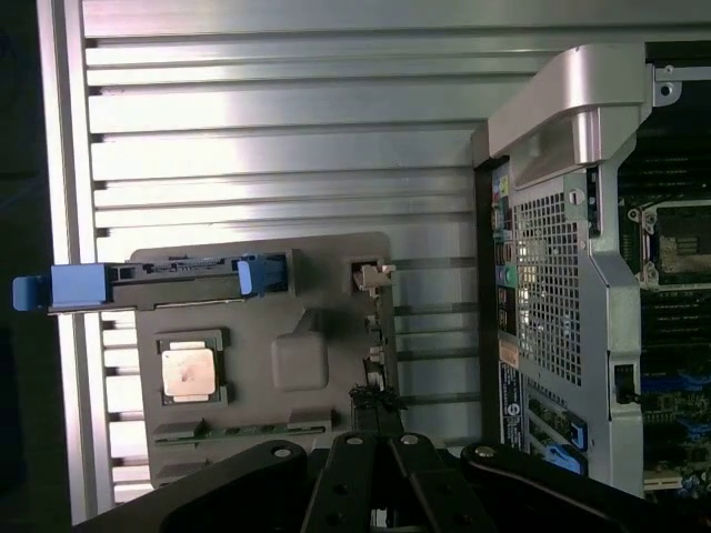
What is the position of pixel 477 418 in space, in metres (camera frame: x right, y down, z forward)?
(0.108, 0.130, 0.385)

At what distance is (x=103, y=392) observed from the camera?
0.377 metres

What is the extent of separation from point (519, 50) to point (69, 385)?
1.601ft

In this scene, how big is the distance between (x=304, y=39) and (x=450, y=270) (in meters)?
0.236

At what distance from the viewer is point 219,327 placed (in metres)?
0.370

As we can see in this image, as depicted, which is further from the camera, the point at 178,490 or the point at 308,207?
the point at 308,207

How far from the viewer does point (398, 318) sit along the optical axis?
15.07 inches

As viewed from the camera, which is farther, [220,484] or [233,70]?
[233,70]

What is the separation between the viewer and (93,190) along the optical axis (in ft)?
1.230

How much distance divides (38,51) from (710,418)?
66.5 cm

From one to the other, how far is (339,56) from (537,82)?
0.193 meters

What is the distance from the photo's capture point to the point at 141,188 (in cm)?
37.4

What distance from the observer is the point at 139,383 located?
1.239ft

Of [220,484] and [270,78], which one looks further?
[270,78]

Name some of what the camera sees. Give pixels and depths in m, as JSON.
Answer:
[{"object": "tray", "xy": [299, 361], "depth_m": 0.234}]

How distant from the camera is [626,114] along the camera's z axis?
0.703 ft

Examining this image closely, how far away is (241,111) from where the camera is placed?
1.229 ft

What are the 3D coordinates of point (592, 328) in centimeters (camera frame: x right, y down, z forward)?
(12.5, 3.0, 22.8)
